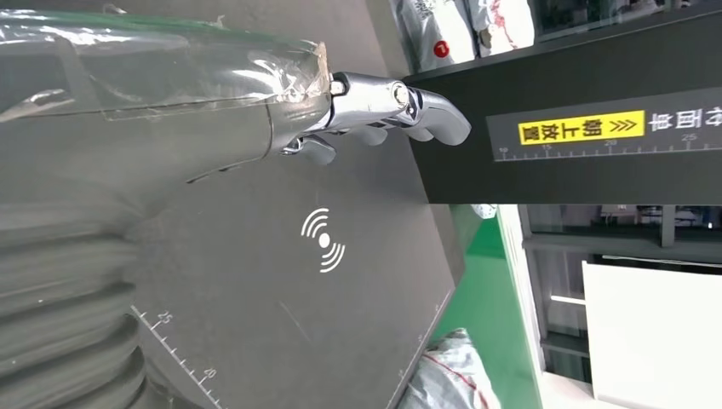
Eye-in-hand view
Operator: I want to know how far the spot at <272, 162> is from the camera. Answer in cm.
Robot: 24.9 cm
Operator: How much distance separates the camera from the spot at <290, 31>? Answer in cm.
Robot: 26.2 cm
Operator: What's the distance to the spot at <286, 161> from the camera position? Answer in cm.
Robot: 25.9 cm
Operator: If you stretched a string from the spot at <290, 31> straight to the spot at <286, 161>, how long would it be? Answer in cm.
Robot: 9.4 cm
